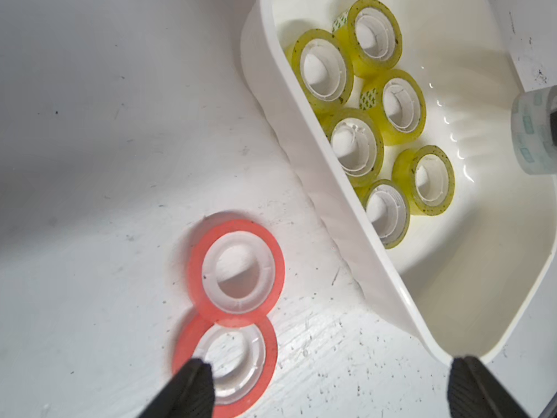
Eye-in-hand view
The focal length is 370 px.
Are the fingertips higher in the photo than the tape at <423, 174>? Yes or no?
No.
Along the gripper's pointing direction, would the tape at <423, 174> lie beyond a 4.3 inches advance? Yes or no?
Yes.
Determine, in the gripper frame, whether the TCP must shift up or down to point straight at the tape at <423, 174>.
You'd move down.
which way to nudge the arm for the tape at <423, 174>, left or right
The answer is right.
